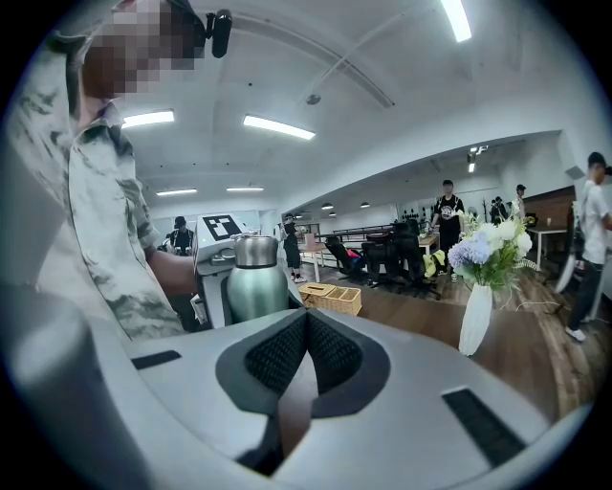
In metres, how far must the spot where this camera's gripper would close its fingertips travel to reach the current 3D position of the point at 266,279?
0.06

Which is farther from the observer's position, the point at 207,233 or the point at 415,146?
the point at 415,146

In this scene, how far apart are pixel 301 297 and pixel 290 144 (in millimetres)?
4274

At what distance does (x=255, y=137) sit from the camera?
3.16 metres

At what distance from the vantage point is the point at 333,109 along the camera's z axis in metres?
2.41

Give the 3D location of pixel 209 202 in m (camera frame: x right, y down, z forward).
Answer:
(-3.740, -1.423, 4.782)

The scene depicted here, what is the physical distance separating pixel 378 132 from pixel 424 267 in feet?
8.95

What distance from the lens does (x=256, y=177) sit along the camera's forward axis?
540.7 centimetres

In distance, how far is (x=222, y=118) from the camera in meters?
2.24

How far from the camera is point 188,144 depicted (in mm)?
2688

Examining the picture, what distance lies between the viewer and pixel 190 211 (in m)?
4.40

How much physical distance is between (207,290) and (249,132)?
407.8 centimetres

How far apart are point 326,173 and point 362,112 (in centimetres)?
182.6

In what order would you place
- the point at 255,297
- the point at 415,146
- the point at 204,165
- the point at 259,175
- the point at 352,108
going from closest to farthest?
the point at 255,297 < the point at 415,146 < the point at 352,108 < the point at 204,165 < the point at 259,175

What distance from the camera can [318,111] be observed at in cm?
246.8

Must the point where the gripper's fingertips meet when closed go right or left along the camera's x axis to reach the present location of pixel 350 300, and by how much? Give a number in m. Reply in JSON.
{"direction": "right", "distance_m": 0.209}

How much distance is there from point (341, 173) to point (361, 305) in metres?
3.50

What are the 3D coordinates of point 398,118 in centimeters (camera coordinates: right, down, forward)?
(171.3, -233.2, 201.6)

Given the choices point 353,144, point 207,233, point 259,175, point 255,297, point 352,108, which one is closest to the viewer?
point 255,297

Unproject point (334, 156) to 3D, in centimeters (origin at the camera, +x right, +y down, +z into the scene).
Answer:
(67.7, -222.0, 351.6)

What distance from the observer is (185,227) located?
7.155ft

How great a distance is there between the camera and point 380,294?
739mm

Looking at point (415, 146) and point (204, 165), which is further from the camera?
point (204, 165)

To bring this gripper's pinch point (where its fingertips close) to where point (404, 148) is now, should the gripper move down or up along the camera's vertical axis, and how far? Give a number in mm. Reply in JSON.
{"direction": "up", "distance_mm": 1747}

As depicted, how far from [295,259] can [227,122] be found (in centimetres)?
346.6

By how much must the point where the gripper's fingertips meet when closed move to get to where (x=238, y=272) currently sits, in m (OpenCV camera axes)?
(-0.067, -0.019, 0.036)

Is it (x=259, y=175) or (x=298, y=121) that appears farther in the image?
(x=259, y=175)
